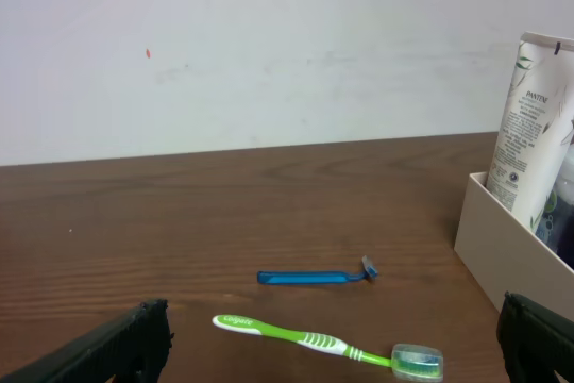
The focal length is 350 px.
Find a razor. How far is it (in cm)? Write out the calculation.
Location: (316, 278)
Edges: (257, 280), (374, 267)
Size in the image = √((374 − 257)² + (280 − 267)²) = 118 px
Actual size ≈ 11.6 cm
Depth = focal length × actual size / size in the image = 350 × 11.6 / 118 = 34.4 cm
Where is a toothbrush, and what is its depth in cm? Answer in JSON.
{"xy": [335, 343], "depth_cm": 26.9}
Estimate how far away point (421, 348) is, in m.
0.261
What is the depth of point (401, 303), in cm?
31.0
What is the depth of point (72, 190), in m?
0.505
